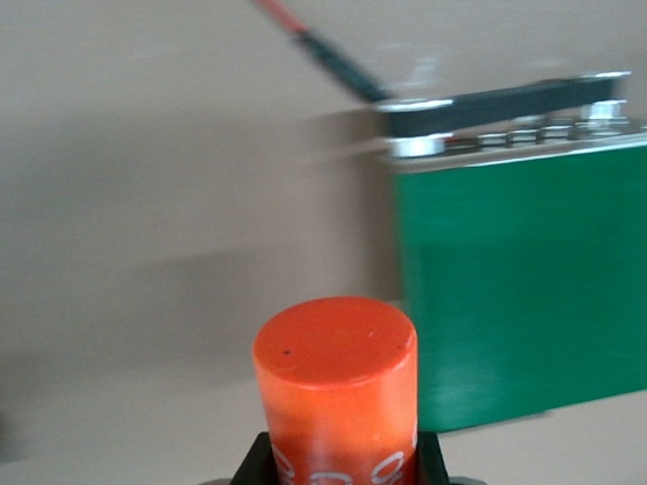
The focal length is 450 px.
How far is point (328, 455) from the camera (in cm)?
11.8
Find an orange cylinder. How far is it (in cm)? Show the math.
Pixel: (335, 358)
Edges: (269, 429), (416, 428)
Size in pixels = sqrt((416 - 269)**2 + (429 - 428)**2) = 147 px
True size ~ 4.1 cm
Depth = focal length * true size / size in pixels = 450 * 4.1 / 147 = 12.6 cm
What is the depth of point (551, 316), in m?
0.230
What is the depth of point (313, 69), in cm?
22.3
